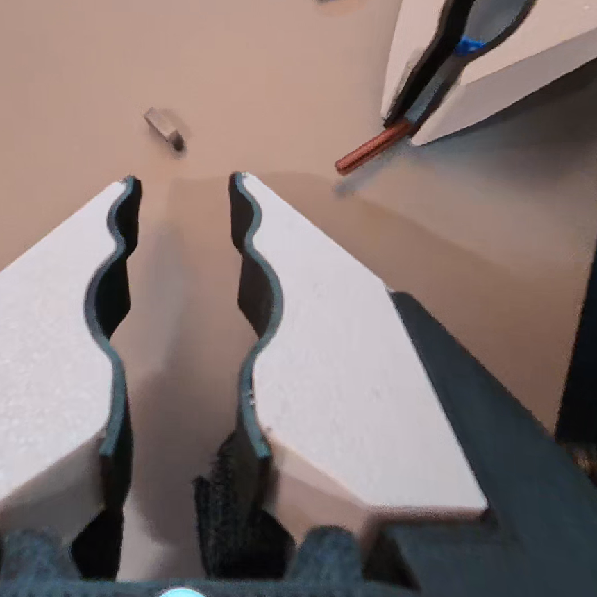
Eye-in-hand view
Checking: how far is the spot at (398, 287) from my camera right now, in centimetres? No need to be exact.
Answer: around 16 cm
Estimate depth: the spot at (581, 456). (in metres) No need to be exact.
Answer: around 0.17 m
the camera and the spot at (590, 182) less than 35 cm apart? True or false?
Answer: true
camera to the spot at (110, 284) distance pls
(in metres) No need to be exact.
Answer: around 0.10 m
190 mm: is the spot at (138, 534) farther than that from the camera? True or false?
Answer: false
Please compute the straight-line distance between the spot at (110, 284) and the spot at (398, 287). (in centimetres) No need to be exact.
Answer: around 9 cm
